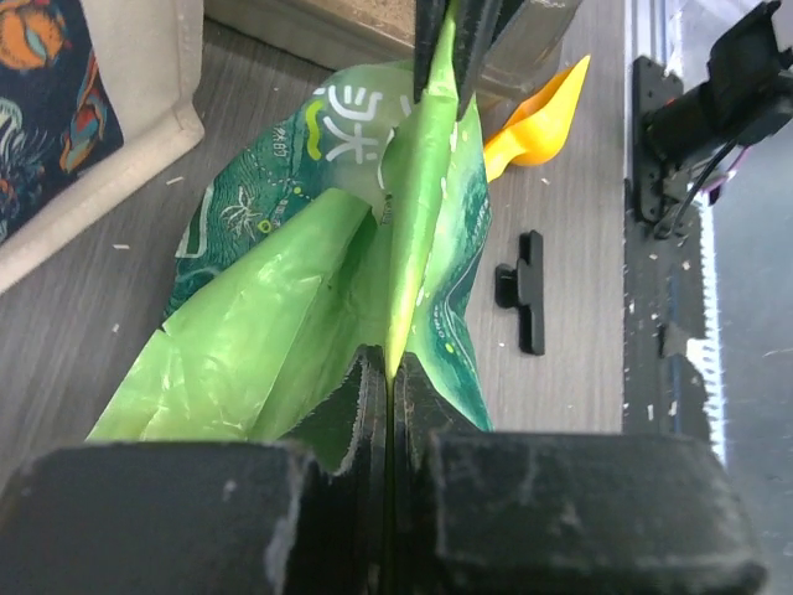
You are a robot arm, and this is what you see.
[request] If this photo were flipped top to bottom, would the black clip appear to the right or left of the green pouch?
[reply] right
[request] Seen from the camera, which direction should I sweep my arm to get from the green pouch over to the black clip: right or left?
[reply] right
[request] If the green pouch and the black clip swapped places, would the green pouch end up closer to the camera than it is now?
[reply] no
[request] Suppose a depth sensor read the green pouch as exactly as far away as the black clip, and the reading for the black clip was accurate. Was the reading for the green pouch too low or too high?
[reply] too high
